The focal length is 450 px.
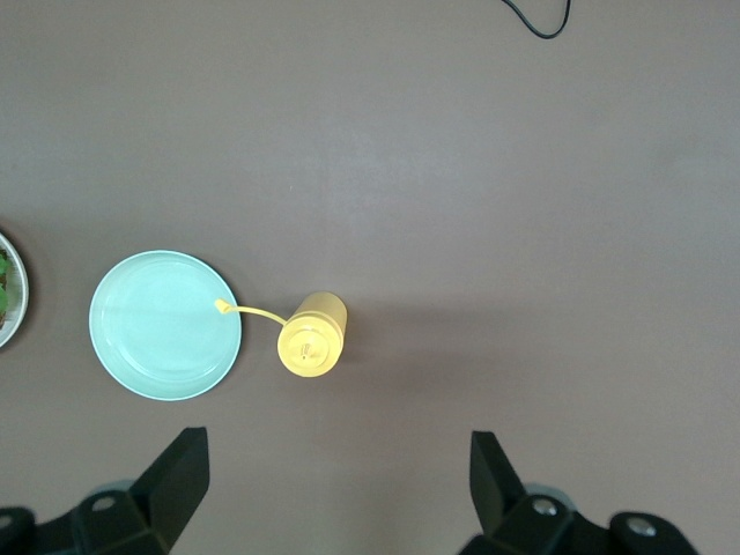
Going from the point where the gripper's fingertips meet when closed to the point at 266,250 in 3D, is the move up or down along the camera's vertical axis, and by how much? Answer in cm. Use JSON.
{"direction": "up", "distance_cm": 9.8}

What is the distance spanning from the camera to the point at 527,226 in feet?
1.904

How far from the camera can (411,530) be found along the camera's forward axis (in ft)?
2.067

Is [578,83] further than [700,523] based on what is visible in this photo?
No

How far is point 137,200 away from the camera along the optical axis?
583mm

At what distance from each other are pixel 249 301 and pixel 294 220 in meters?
0.124

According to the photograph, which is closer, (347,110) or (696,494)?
(347,110)

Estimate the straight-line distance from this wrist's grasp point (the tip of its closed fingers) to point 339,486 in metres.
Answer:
0.515

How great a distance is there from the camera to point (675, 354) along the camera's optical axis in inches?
23.50

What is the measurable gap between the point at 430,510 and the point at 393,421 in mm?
142

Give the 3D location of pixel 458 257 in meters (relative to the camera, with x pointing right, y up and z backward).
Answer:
(0.112, 0.029, -0.585)

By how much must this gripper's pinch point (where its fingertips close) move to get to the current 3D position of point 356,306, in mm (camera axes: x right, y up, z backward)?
(-11, 23, -431)

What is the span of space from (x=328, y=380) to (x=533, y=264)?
0.313 metres

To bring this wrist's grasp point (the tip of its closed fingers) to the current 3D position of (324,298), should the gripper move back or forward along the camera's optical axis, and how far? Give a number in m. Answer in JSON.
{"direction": "forward", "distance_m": 0.380}

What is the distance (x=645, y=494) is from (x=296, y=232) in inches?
23.72

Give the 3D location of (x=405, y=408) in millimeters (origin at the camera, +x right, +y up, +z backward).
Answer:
(44, -176, -609)

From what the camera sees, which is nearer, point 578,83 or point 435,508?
point 578,83

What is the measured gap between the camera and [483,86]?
0.562m

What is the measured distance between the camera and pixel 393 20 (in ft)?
1.820

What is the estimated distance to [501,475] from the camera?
0.388 ft

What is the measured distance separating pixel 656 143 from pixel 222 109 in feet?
1.826

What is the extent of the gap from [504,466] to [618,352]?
559 millimetres

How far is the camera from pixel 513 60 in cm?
55.8

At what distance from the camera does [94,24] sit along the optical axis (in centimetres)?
55.9

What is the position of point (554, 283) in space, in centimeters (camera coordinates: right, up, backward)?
(23.9, -0.6, -58.8)
